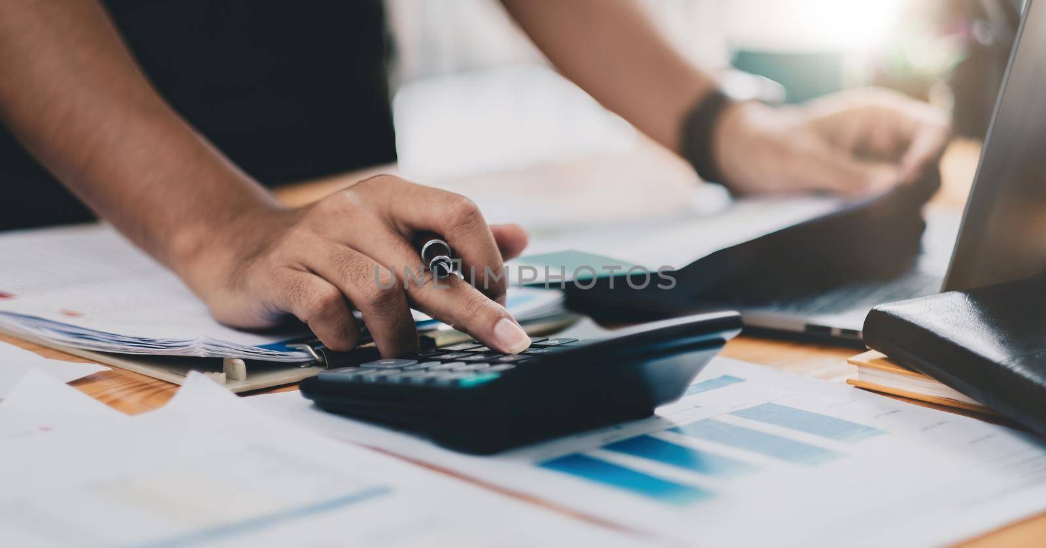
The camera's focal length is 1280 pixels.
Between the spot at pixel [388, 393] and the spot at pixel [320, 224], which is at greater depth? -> spot at pixel [320, 224]
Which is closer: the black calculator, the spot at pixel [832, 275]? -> black calculator
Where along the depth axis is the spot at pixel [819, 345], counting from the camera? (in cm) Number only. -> 69.7
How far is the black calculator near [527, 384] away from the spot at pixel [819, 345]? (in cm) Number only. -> 24.7
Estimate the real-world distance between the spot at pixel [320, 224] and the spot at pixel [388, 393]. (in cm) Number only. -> 15.3
